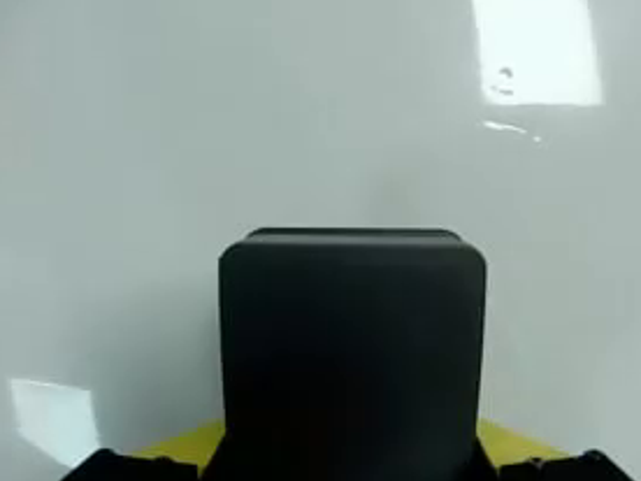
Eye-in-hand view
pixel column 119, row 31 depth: 14.6 centimeters
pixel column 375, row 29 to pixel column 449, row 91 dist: 2.9 centimeters
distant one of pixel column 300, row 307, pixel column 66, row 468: pixel column 66, row 468
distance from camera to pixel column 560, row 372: 13.1 centimeters
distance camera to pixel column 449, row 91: 13.4 centimeters
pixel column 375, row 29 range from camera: 13.6 centimeters
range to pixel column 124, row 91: 14.6 centimeters
